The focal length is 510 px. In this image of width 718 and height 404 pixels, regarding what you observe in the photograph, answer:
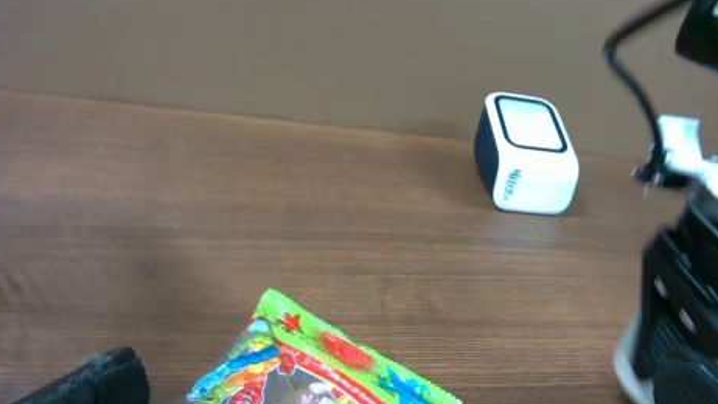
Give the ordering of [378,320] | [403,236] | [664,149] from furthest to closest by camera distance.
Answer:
[403,236] > [378,320] > [664,149]

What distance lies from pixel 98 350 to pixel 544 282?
1.087ft

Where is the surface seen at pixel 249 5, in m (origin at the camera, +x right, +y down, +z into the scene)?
(-0.117, -0.213, 0.555)

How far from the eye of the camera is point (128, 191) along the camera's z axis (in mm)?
453

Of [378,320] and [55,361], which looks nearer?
[55,361]

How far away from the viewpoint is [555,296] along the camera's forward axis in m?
0.409

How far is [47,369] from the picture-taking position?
0.974 feet

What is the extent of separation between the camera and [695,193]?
9.97 inches

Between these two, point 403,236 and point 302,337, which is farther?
point 403,236

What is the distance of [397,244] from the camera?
439mm

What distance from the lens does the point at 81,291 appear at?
350 millimetres

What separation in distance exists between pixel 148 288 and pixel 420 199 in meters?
0.262

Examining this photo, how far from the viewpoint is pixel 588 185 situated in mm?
595

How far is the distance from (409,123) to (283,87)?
6.36 inches

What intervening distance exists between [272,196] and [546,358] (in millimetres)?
275

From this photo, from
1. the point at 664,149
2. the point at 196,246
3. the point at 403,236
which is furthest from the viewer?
the point at 403,236

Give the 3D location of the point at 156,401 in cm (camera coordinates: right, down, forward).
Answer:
(-11.0, 10.9, 28.7)

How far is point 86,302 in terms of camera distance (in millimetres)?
342

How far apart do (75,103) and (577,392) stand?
0.577 meters

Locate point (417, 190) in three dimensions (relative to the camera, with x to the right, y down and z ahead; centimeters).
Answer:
(6.2, -1.2, 52.4)

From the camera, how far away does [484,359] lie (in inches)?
13.40

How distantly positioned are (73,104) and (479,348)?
504 mm

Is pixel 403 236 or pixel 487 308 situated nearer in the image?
pixel 487 308
